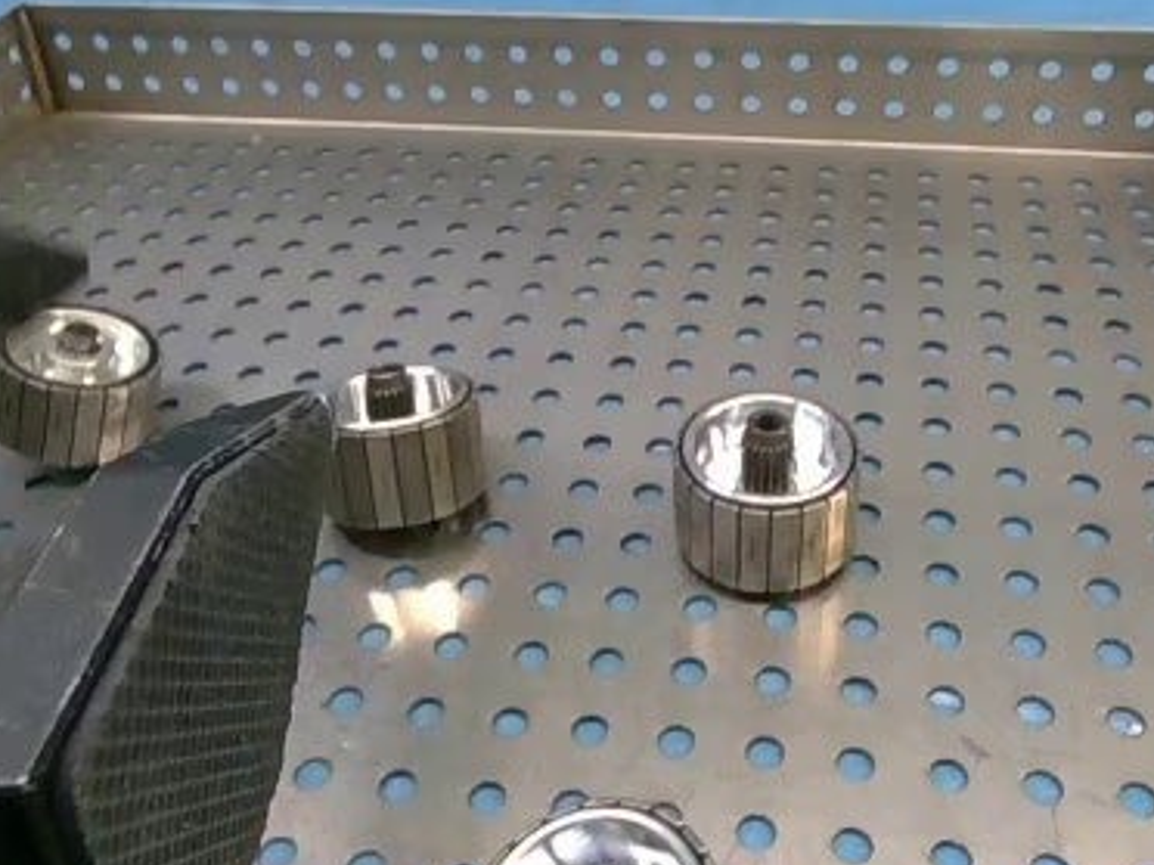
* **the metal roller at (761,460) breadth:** 3.3cm.
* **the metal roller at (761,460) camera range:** 22.6cm.
